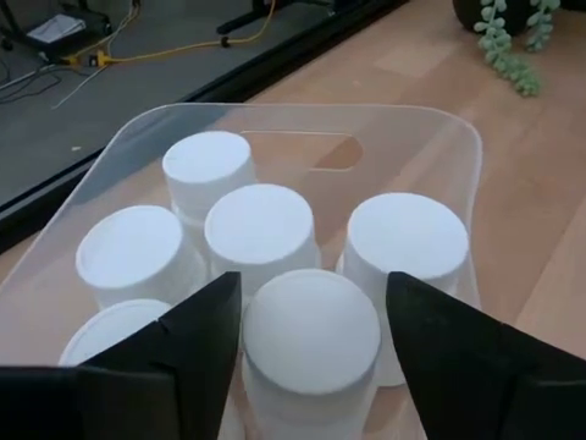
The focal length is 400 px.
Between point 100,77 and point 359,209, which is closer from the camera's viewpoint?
point 359,209

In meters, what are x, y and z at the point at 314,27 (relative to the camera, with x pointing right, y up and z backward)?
(0.020, 0.188, -0.389)

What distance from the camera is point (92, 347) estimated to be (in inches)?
3.80

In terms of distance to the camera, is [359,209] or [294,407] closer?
[294,407]

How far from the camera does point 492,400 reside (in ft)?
0.207

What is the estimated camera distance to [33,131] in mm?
1928

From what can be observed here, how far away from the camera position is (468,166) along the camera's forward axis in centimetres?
25.5

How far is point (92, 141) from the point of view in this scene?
1.834 m

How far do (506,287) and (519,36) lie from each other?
0.286 meters

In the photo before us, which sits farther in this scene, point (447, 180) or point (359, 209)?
point (447, 180)

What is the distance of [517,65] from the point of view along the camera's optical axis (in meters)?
0.324

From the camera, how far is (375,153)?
0.271 m

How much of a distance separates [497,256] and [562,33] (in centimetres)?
30.0

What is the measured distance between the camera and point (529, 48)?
1.181ft

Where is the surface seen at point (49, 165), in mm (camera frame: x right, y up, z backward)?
(-1104, 246, -1715)

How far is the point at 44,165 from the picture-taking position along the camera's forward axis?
5.636 feet

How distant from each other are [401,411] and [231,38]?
277.3cm

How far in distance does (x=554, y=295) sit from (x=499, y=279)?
23mm

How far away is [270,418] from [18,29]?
3418 millimetres

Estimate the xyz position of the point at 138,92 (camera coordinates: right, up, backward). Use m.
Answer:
(-0.864, 0.712, -2.156)

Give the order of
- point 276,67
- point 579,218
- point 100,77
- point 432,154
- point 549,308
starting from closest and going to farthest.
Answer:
point 549,308 → point 579,218 → point 432,154 → point 276,67 → point 100,77

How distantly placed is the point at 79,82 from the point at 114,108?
463mm

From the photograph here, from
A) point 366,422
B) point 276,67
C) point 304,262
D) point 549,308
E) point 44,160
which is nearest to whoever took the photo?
point 304,262
